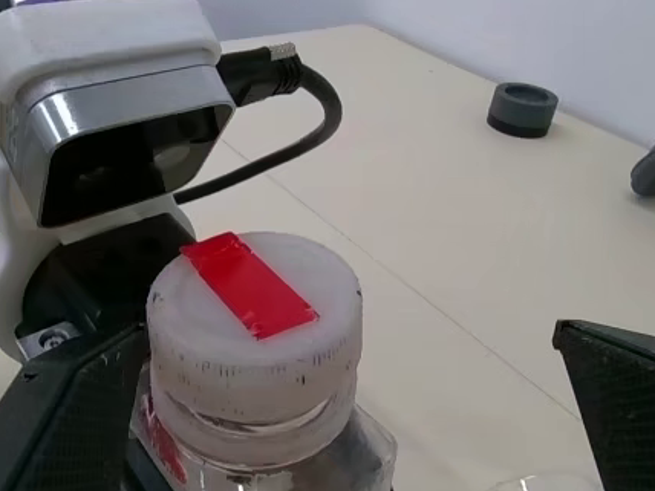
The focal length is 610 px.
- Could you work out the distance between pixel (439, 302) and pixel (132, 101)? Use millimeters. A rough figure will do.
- The direct distance between pixel (439, 302) and pixel (132, 101) works out to 302 mm.
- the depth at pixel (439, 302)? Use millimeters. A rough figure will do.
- The distance between the lens and pixel (439, 302) is 388 mm.
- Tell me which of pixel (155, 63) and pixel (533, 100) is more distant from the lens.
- In terms of distance to the camera, between pixel (155, 63) and pixel (533, 100) the larger belongs to pixel (533, 100).
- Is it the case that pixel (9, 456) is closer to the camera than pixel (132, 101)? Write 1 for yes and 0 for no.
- 1
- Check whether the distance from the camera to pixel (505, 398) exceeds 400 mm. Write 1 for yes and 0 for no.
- 0
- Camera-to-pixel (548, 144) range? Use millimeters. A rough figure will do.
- The distance between the camera and pixel (548, 144) comes out to 622 mm.
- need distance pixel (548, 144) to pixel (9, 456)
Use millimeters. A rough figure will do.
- The real-world distance between pixel (548, 144) and pixel (9, 456) is approximately 630 mm.
